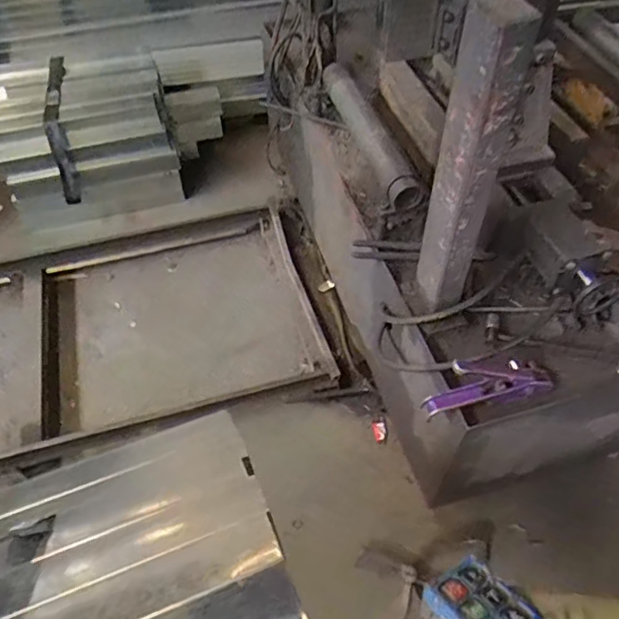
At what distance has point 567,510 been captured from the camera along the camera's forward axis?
1.428 metres

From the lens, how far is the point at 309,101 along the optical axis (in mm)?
1736

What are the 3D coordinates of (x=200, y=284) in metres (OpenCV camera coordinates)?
(-0.388, -0.090, 1.973)

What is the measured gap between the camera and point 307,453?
1.544 m

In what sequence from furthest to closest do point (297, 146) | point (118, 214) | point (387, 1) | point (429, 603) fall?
point (118, 214), point (297, 146), point (387, 1), point (429, 603)

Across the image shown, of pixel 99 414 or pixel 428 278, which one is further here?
pixel 99 414

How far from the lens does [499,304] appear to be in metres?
1.228

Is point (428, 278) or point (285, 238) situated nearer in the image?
point (428, 278)

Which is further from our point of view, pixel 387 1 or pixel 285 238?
pixel 285 238

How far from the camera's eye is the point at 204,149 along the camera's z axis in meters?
2.280

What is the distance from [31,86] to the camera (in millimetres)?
2093

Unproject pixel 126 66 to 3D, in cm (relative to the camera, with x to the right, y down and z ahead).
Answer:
(-67.6, -89.6, 205.1)

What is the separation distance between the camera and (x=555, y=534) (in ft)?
4.636

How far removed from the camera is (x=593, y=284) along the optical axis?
1064 millimetres

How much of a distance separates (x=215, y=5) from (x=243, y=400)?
1.879 meters

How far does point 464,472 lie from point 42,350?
133.7 cm

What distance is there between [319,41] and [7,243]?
57.35 inches

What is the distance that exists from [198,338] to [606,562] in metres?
1.356

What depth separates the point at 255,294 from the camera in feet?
6.371

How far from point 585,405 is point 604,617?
0.756 meters

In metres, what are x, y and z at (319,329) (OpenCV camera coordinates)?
(0.029, 0.059, 1.690)

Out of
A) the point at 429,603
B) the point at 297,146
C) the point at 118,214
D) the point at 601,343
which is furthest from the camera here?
the point at 118,214

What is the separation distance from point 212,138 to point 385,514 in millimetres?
1593
